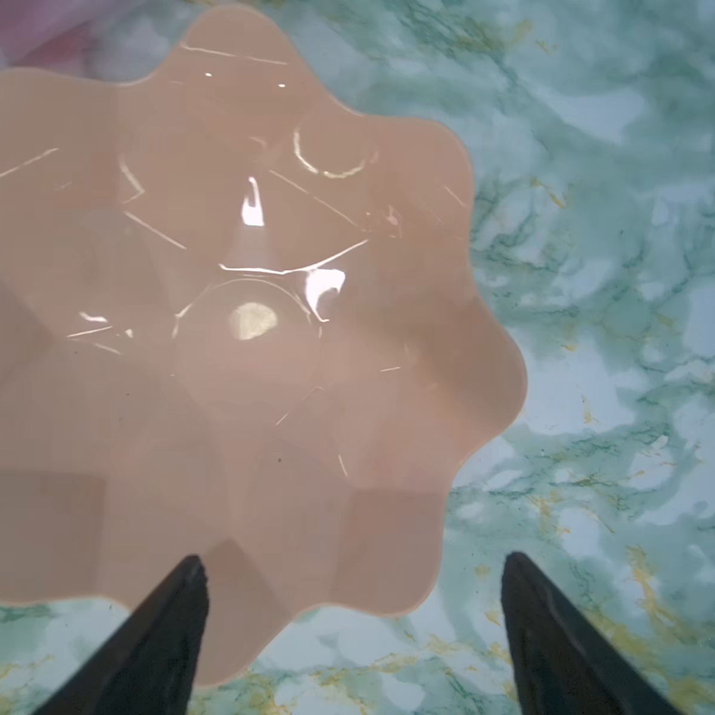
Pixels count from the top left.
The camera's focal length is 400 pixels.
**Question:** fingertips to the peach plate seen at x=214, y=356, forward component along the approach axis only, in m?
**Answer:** 0.127 meters

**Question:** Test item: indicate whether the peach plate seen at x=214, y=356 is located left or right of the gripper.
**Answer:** left

